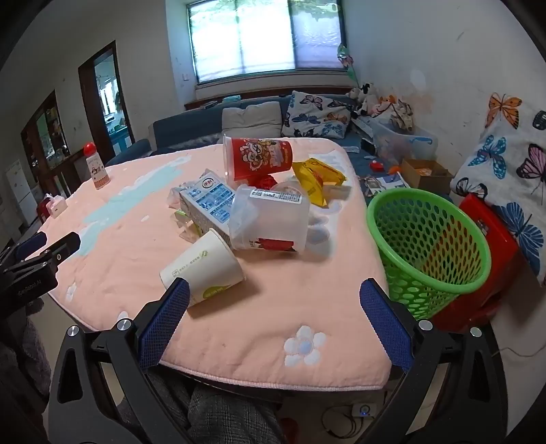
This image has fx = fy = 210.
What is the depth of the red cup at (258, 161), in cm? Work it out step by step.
Actual size ≈ 6.7 cm
Opposite edges: (258, 139), (258, 178)
Size in pixels = 178 − 139 = 39 px
Distance from the camera = focal length × actual size ÷ size in pixels = 210 × 6.7 ÷ 39 = 36.1 cm
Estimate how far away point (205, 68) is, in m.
2.227
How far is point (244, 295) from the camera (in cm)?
23.7
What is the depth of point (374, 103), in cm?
150.4
